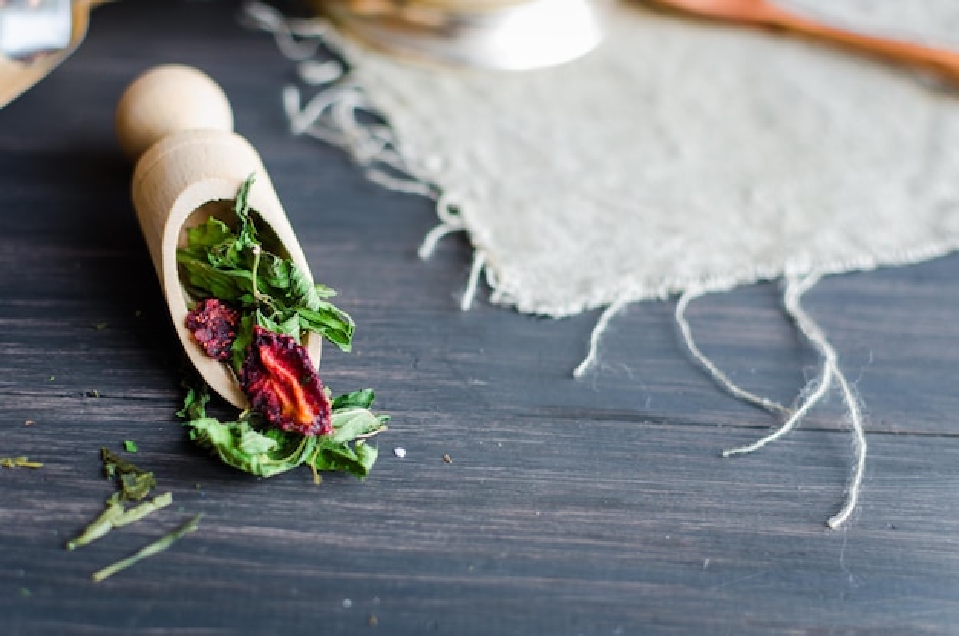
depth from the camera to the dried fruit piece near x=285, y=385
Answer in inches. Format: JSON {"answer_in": 13}
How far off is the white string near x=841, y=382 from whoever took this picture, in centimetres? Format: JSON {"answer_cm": 36}
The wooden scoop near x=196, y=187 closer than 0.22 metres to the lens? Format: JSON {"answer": false}
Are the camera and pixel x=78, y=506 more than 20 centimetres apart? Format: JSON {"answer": true}
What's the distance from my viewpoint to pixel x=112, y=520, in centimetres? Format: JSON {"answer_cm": 32}
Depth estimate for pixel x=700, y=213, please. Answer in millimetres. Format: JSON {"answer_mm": 410}
